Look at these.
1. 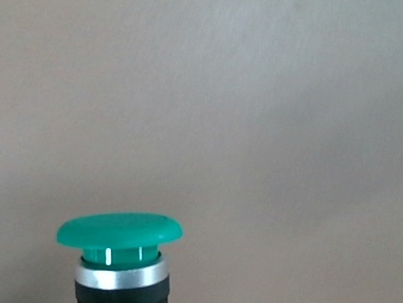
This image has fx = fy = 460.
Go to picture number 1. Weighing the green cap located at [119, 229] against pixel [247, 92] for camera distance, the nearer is the green cap located at [119, 229].
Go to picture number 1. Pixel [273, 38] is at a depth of 303 millimetres.
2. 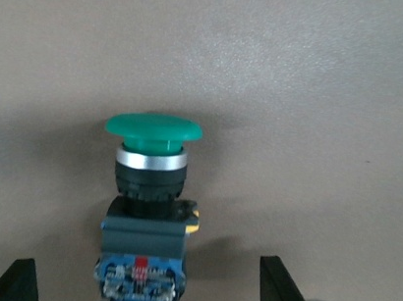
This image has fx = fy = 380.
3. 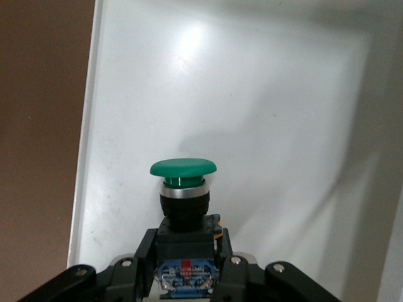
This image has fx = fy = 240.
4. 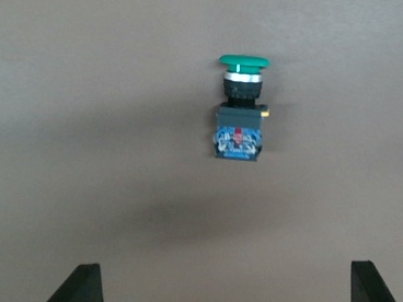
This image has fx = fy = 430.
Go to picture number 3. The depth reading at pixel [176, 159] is 154 millimetres.
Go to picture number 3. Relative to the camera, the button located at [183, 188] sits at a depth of 136 millimetres.
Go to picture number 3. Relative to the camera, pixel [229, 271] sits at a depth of 108 millimetres.
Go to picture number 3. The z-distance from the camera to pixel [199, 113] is 177 millimetres.
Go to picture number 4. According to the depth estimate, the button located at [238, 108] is 312 millimetres from the camera.
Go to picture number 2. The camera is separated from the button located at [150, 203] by 154 millimetres.
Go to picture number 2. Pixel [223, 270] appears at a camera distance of 182 millimetres.
